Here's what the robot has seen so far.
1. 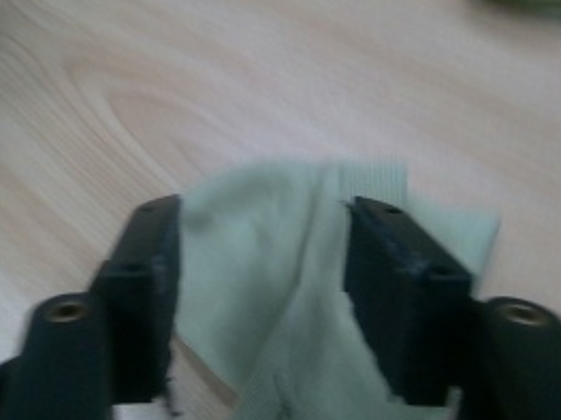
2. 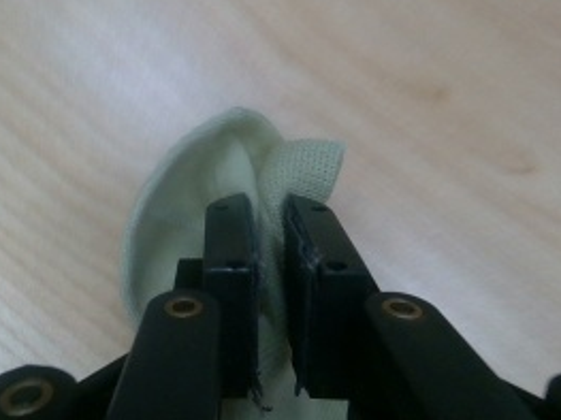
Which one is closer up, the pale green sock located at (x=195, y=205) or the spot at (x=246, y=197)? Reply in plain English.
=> Of the spot at (x=246, y=197) and the pale green sock located at (x=195, y=205), the one nearer the lens is the spot at (x=246, y=197).
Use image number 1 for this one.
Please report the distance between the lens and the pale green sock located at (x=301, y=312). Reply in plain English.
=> Along the camera's viewing axis, the pale green sock located at (x=301, y=312) is 13.1 centimeters out.
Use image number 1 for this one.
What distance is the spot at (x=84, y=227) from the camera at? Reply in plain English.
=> The spot at (x=84, y=227) has a depth from the camera of 14.8 centimeters.
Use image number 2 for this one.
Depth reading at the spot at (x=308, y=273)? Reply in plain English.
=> The camera is separated from the spot at (x=308, y=273) by 8.1 centimeters.
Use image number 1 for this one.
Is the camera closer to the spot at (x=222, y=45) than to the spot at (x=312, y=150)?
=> no
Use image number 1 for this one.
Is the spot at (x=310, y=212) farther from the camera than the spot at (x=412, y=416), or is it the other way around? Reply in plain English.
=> Seen from the camera, of the spot at (x=310, y=212) and the spot at (x=412, y=416) the further one is the spot at (x=310, y=212).
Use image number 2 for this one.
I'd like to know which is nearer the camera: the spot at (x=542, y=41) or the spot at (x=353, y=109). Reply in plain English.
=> Of the spot at (x=353, y=109) and the spot at (x=542, y=41), the one nearer the lens is the spot at (x=353, y=109).
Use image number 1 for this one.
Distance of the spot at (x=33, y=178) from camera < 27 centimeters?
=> yes
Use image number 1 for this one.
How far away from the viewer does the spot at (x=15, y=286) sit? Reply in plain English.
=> The range from the camera to the spot at (x=15, y=286) is 13.7 centimeters.
